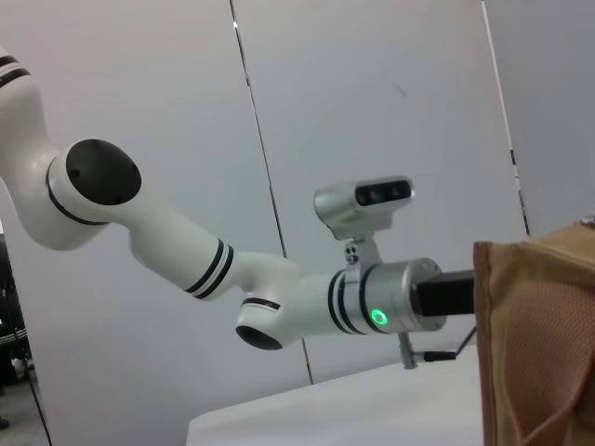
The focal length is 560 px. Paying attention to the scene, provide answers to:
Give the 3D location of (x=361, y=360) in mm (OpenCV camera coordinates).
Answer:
(91, 218, 898)

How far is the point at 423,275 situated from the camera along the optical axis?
1.599 feet

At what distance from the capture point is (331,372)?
0.891 metres

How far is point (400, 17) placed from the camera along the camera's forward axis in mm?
896

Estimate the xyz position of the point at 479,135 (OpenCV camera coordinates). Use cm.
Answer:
(28.5, -14.5, 92.1)

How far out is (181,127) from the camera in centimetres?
84.7

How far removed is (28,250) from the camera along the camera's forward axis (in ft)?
2.693

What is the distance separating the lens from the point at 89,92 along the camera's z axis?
826 millimetres

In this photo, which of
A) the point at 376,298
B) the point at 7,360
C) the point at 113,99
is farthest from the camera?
the point at 7,360

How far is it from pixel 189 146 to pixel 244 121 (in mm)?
91

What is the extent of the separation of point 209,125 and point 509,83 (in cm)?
48.3

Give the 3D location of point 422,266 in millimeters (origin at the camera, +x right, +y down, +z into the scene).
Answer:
(104, 37, 494)

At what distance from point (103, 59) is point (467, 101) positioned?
56.5 cm

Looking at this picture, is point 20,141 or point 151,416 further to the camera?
point 151,416

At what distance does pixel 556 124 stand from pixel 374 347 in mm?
436

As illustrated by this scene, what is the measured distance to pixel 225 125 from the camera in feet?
2.813

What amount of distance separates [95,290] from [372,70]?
0.540 meters

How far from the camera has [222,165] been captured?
0.858 m

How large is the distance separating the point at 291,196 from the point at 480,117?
1.101 feet

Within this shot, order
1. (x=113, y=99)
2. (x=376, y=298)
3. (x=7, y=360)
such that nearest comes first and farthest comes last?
(x=376, y=298)
(x=113, y=99)
(x=7, y=360)

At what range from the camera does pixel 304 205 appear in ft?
2.881

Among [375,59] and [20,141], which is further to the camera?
[375,59]

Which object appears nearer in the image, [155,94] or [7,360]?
[155,94]
